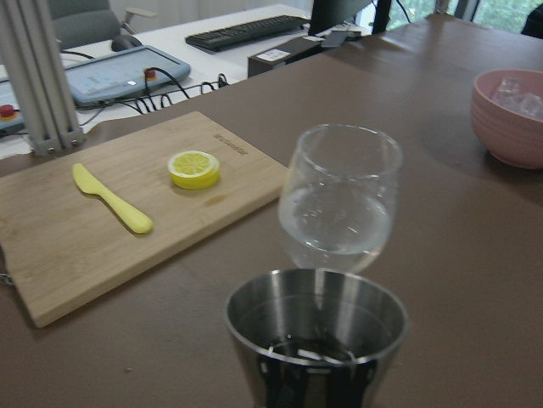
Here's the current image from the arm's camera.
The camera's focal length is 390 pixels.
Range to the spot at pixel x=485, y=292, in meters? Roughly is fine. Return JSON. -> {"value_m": 0.41}
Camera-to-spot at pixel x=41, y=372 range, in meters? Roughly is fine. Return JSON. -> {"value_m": 0.32}
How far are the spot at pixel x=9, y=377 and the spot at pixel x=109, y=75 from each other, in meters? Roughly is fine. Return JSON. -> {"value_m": 0.85}
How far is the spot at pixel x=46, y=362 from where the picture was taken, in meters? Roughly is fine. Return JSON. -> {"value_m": 0.33}
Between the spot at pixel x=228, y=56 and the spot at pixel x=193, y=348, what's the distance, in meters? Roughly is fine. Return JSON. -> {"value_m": 1.04}
